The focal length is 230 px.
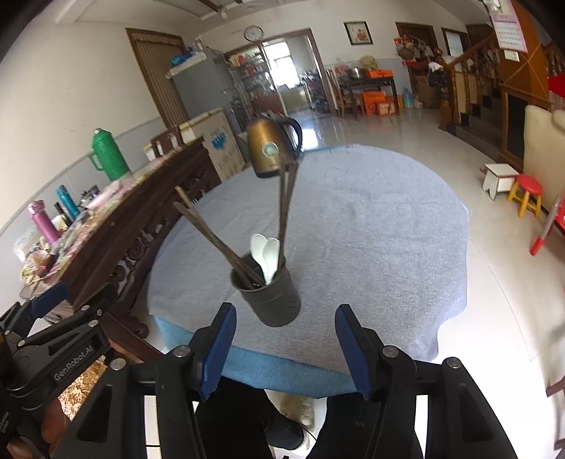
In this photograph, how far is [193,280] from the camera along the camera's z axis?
492 mm

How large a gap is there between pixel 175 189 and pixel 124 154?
1423 millimetres

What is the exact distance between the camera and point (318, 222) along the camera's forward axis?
522 mm

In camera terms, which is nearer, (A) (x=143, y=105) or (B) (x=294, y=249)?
(B) (x=294, y=249)

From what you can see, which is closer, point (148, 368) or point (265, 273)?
point (148, 368)

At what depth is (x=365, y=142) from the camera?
8.347 ft

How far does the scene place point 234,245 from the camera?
21.74 inches

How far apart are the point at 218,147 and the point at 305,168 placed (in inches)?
68.27

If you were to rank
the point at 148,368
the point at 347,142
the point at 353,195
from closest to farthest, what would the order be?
1. the point at 148,368
2. the point at 353,195
3. the point at 347,142

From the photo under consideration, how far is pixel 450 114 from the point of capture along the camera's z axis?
2.15 meters

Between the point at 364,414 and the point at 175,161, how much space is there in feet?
3.28

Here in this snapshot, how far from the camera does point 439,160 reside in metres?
1.79

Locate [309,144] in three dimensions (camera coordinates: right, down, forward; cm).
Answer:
(36.8, -117.1, 295.1)

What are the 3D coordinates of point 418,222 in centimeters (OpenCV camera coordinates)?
(29.0, -2.0, 42.2)

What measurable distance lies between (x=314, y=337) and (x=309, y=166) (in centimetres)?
62.5

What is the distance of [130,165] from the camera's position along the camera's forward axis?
67.58 inches

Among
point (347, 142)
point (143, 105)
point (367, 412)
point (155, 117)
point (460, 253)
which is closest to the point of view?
point (367, 412)

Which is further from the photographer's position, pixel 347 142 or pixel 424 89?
pixel 424 89

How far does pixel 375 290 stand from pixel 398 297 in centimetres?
4.0

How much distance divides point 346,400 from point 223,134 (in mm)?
2667

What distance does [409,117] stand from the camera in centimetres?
310.9

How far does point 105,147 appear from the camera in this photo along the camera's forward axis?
832mm

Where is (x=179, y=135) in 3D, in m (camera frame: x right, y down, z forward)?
(-0.726, -0.682, 1.388)
